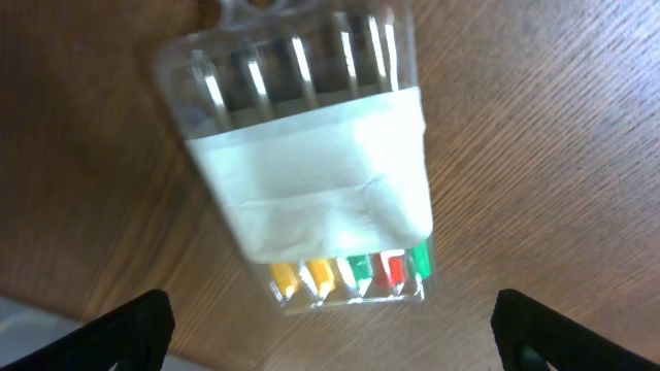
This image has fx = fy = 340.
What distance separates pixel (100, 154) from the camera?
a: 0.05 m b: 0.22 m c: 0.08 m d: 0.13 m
d
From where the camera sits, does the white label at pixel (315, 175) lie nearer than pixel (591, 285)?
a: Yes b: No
a
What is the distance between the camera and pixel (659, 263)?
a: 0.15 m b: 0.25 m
a
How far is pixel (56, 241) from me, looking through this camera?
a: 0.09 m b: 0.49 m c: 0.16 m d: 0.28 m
c
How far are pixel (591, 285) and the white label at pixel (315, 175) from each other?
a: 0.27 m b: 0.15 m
b
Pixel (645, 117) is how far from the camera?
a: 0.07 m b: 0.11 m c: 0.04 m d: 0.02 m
b
